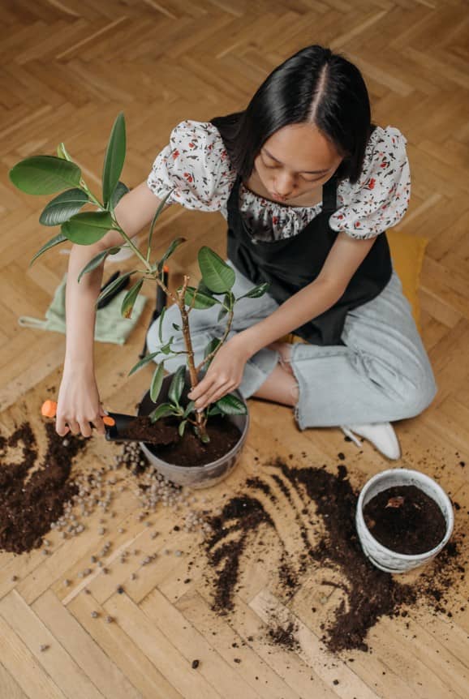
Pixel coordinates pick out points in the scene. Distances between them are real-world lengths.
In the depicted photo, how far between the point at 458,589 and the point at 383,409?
1.20ft

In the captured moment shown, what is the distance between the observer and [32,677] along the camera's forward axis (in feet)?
3.88

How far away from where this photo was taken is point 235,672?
3.87 feet

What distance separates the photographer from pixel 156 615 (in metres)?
1.24

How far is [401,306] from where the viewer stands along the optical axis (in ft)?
4.62

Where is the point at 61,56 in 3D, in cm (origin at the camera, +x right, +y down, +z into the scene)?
(-56, -96, 219)

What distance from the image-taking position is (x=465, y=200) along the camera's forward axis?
1.79m

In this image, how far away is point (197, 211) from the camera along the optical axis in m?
1.80

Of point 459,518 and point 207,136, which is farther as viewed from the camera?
point 459,518

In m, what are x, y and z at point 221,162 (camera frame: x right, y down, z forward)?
(-0.02, -0.31, 1.11)

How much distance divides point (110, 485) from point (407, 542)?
59 cm

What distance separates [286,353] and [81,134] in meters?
1.01

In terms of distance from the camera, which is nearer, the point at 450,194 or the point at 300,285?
the point at 300,285

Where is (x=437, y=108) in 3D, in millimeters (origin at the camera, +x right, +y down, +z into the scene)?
(605, -718, 1998)

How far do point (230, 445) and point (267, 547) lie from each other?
0.21 meters

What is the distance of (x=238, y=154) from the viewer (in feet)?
3.42

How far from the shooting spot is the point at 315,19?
2.27 meters

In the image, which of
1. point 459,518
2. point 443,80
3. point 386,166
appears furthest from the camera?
point 443,80

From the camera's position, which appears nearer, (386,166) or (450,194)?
(386,166)

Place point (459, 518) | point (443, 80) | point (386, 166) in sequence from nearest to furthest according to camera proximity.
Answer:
point (386, 166)
point (459, 518)
point (443, 80)

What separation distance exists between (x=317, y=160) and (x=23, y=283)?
0.99m

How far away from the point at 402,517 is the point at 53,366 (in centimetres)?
83

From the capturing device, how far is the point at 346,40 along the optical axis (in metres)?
2.19
